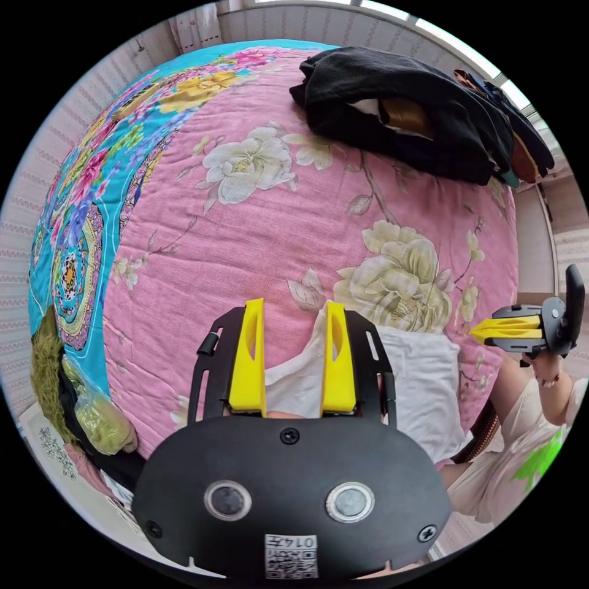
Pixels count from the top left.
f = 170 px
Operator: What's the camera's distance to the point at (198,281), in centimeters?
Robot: Maybe 17.8 cm.
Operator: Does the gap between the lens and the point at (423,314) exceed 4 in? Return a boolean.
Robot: true
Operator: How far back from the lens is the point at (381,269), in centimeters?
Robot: I'd say 19.4 cm.
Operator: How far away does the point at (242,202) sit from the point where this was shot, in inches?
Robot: That's 6.9 in.
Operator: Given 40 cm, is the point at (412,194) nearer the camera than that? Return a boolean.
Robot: true
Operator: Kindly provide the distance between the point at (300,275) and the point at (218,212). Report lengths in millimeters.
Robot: Approximately 123 mm.
